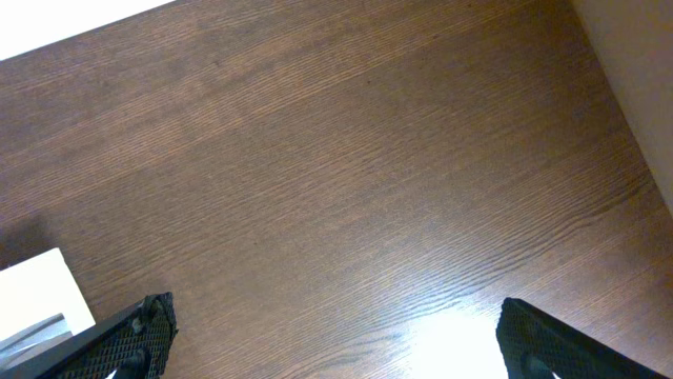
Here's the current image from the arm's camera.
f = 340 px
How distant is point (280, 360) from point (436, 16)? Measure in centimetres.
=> They're about 41 centimetres apart.
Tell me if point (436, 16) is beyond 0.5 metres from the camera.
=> no
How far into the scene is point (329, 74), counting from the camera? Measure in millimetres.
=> It's 370 millimetres away.
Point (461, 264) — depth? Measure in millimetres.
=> Roughly 376 millimetres.
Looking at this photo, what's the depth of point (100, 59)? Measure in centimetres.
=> That's 34 centimetres.
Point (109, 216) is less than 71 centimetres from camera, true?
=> yes
